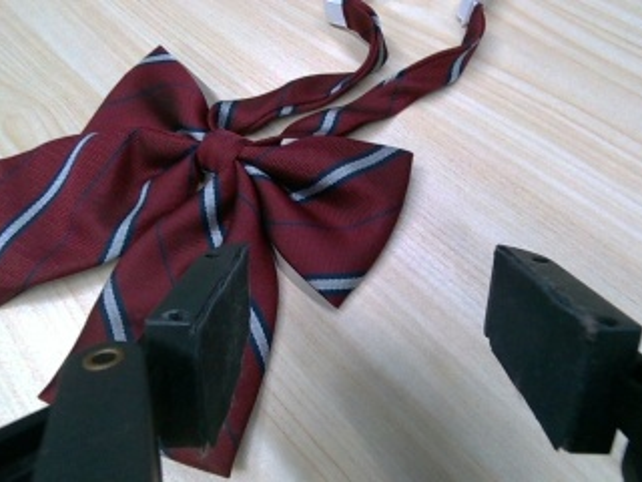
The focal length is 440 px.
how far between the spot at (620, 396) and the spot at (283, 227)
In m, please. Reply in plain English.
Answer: 0.098m
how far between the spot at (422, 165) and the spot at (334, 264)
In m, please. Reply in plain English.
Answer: 0.052m
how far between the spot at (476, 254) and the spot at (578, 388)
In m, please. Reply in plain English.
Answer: 0.076m
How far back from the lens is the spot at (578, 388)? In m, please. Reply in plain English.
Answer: The spot at (578, 388) sits about 0.069m away.
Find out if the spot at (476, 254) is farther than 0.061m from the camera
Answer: yes
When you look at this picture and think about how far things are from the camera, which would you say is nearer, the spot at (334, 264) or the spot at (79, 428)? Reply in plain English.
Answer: Pretty sure it's the spot at (79, 428).
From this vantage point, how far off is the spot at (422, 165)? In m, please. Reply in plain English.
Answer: Roughly 0.157m from the viewpoint.
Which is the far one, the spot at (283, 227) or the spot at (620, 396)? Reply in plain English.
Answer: I'd go with the spot at (283, 227).
